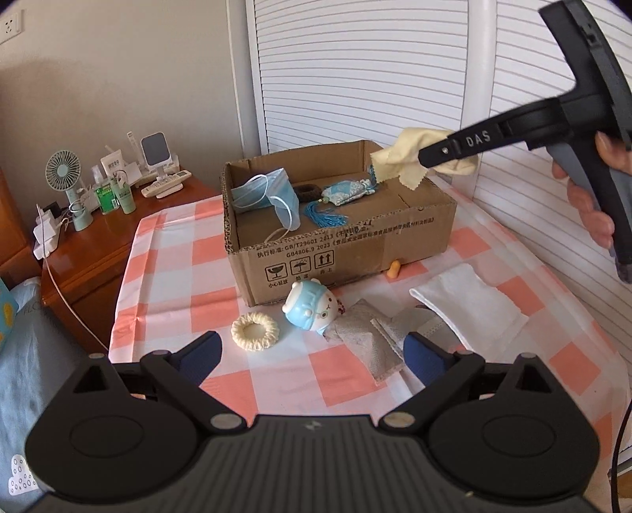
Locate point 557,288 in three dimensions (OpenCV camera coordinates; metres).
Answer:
(0.318, 0.032, 0.285)

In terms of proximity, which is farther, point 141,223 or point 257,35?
point 257,35

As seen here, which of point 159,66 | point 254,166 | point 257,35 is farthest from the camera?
point 257,35

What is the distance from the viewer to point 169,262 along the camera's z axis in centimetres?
37.0

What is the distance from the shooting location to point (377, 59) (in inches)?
20.42

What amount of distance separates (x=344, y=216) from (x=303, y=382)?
0.226m

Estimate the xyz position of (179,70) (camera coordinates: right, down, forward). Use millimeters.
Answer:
(-423, -609, 715)

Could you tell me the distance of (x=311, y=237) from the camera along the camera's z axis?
266mm

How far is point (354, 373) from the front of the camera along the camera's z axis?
244mm

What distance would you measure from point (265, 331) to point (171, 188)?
54.6 centimetres

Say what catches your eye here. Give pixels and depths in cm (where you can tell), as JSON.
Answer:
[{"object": "blue tasselled sachet", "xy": [344, 195], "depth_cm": 40.8}, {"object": "white folded cloth", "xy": [470, 306], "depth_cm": 27.5}, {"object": "blue face mask", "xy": [273, 197], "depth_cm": 34.8}, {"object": "dark hair tie", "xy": [308, 192]}, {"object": "cream ring", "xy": [255, 334]}, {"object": "grey pouch", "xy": [367, 341], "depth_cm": 23.4}]

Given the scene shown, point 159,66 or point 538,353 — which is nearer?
point 538,353

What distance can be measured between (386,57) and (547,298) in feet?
1.781

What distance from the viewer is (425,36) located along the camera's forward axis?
0.406m

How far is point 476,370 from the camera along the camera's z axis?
0.245 ft

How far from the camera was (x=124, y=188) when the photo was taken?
0.567 metres

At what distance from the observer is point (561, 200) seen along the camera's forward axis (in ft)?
1.136

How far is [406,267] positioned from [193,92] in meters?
0.880
